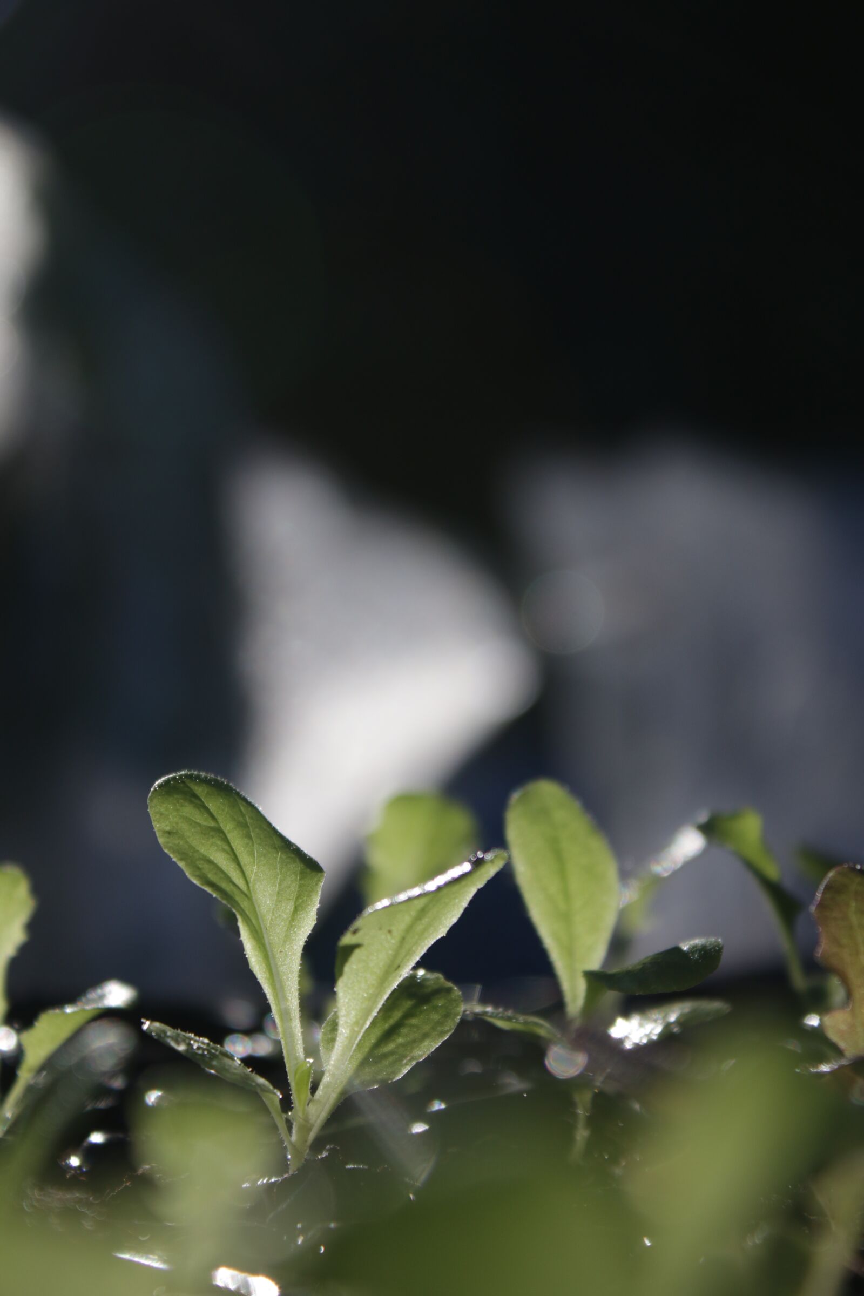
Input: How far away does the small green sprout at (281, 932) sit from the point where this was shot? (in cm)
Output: The small green sprout at (281, 932) sits about 17.3cm away.
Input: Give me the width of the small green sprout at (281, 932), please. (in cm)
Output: About 4.6cm across.
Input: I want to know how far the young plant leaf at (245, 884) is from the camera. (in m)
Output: The camera is 0.172m from the young plant leaf at (245, 884).
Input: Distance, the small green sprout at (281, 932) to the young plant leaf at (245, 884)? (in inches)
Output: Just about 0.3in.
